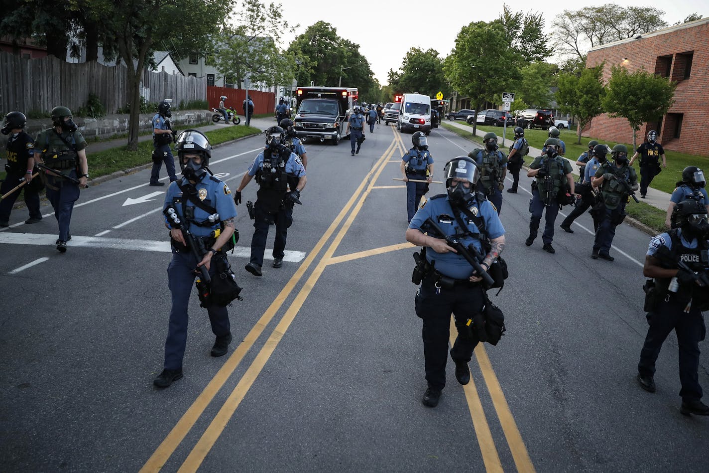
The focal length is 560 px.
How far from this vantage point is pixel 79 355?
5062 mm

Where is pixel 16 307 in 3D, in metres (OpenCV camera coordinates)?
(-3.67, 0.77, 6.05)

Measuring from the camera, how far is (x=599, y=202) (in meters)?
9.81

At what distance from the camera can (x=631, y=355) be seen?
231 inches

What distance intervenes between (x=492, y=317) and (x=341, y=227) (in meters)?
6.48

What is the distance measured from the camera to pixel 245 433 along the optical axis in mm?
4023

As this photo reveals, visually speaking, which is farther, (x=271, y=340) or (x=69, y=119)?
(x=69, y=119)

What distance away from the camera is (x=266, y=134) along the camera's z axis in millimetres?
7949

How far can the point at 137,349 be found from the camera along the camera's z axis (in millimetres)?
5254

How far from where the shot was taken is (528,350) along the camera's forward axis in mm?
5754

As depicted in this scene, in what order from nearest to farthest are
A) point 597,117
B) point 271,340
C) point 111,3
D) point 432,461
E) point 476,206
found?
point 432,461 → point 476,206 → point 271,340 → point 111,3 → point 597,117

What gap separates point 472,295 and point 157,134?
10.7 meters

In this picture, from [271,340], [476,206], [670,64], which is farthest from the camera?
[670,64]

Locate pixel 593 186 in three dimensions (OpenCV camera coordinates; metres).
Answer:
(4.22, -0.89, 9.87)

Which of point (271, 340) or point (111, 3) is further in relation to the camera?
point (111, 3)

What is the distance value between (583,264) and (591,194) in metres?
2.56

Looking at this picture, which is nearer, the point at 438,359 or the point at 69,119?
the point at 438,359

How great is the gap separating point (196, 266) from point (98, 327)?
1.77m

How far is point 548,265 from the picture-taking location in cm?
912

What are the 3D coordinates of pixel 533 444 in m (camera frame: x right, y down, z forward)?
(1.33, 1.54, 4.13)

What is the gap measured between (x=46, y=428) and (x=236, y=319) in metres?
2.36

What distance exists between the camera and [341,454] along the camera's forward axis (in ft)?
12.6

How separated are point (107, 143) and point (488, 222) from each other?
63.3 ft
